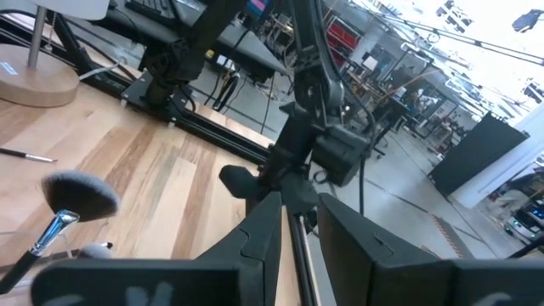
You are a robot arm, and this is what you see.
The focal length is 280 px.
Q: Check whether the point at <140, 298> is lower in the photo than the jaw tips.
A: yes
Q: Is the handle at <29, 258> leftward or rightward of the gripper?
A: left
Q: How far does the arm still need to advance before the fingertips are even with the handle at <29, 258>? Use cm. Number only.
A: 9.7
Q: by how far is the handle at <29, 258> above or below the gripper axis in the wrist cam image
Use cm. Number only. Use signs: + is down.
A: 11.5
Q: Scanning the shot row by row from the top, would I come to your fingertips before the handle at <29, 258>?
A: yes
